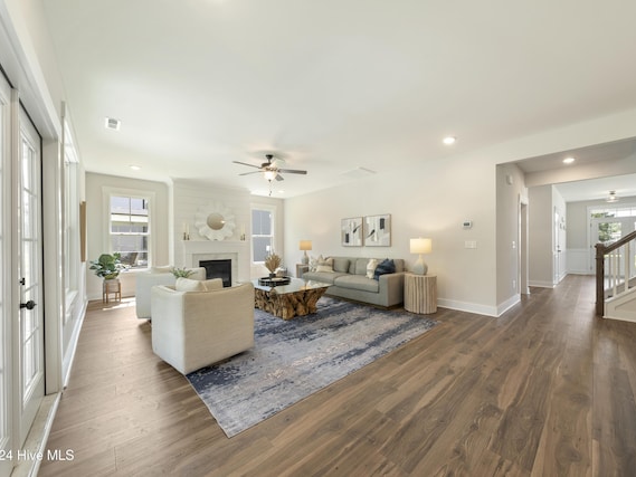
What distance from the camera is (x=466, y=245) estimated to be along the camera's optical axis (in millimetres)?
4238

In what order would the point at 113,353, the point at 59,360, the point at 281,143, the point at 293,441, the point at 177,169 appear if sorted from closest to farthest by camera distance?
the point at 293,441
the point at 59,360
the point at 113,353
the point at 281,143
the point at 177,169

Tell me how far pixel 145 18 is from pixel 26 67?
739mm

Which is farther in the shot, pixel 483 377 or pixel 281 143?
pixel 281 143

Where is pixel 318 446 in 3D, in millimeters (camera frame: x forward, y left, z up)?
(1550, -6, -1215)

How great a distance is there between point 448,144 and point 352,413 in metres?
3.72

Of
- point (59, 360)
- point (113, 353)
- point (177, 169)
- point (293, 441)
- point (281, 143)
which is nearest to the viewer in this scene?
point (293, 441)

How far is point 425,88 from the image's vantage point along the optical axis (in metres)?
2.44

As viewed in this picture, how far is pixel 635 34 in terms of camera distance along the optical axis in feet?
5.76

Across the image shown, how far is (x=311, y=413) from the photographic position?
6.03 feet

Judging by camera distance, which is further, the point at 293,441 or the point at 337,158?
the point at 337,158

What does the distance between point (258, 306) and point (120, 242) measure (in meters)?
3.66

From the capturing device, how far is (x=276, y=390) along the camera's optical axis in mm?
2133

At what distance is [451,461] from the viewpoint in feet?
4.61

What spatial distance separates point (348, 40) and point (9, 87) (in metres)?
2.04

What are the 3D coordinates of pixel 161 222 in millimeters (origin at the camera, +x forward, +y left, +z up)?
(6458, 3673, 368)

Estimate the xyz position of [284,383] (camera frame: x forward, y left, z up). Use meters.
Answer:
(2.23, 0.27, -1.21)

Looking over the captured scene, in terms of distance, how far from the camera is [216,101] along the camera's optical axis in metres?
2.74

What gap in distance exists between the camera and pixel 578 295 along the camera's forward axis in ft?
17.5

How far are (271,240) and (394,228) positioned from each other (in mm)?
4314

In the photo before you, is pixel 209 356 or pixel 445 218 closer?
pixel 209 356

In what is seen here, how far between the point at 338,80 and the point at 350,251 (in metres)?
4.35

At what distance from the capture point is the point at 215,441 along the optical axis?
162 cm
